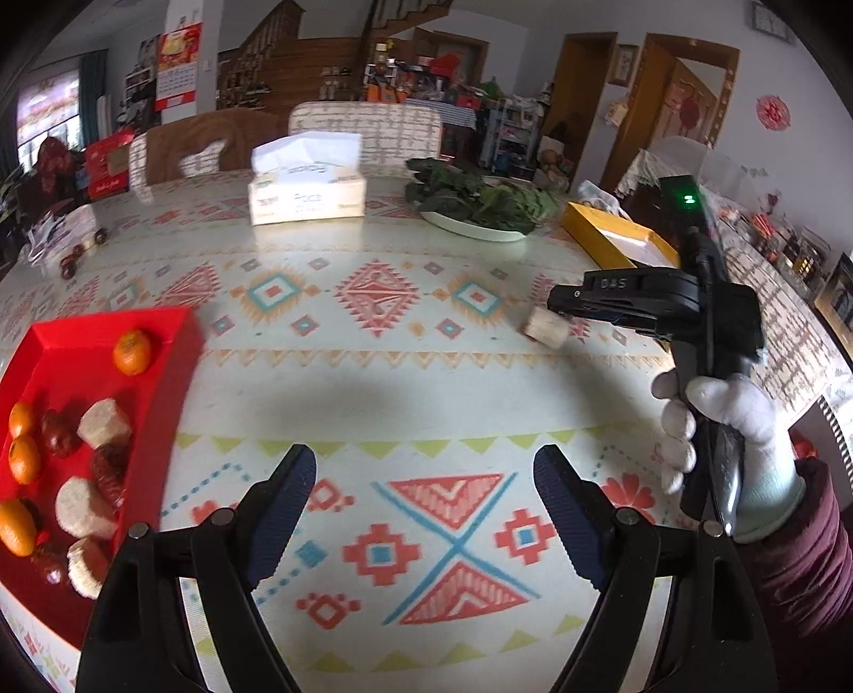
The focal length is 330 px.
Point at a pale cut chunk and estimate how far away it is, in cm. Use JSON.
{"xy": [544, 329], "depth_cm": 25.4}
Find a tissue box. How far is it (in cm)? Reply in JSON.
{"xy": [306, 195], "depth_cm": 32.7}
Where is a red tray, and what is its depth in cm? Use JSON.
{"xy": [165, 373], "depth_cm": 14.9}
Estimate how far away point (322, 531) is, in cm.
14.4
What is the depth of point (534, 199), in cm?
38.6
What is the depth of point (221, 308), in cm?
23.7
